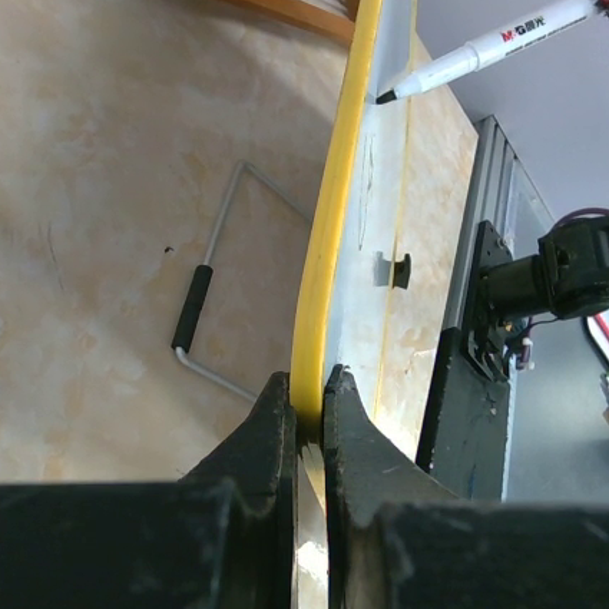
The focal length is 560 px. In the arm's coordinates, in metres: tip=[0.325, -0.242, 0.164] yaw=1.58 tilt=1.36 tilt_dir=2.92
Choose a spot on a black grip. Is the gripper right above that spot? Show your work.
Black grip: pixel (192, 307)
Spot straight below the gripper: (78, 447)
Offset right in the image ≈ 0.052 m
Offset up in the image ≈ 0.083 m
Image right, in the arm's axes = (cos(yaw), sin(yaw)) = (cos(1.58), sin(1.58)) = (-0.009, 1.000)
Image up, in the arm's axes = (-sin(yaw), cos(yaw)) = (-1.000, -0.009)
Move = offset right × image right + offset up × image up = 0.052 × (-0.009, 1.000) + 0.083 × (-1.000, -0.009) = (-0.083, 0.051) m
New position = tip + move = (0.325, -0.242) + (-0.083, 0.051) = (0.242, -0.191) m
Distance to move = √((-0.083)² + 0.051²) = 0.097 m
Lined up (within 0.02 m)? 0.097 ≥ 0.02, so no
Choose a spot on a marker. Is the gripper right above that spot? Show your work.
Marker: pixel (489, 49)
Spot straight below the gripper: (78, 447)
Offset right in the image ≈ 0.036 m
Offset up in the image ≈ 0.112 m
Image right, in the arm's axes = (cos(yaw), sin(yaw)) = (cos(1.58), sin(1.58)) = (-0.009, 1.000)
Image up, in the arm's axes = (-sin(yaw), cos(yaw)) = (-1.000, -0.009)
Move = offset right × image right + offset up × image up = 0.036 × (-0.009, 1.000) + 0.112 × (-1.000, -0.009) = (-0.112, 0.035) m
New position = tip + move = (0.325, -0.242) + (-0.112, 0.035) = (0.213, -0.207) m
Distance to move = √((-0.112)² + 0.035²) = 0.117 m
Lined up (within 0.02 m)? 0.117 ≥ 0.02, so no
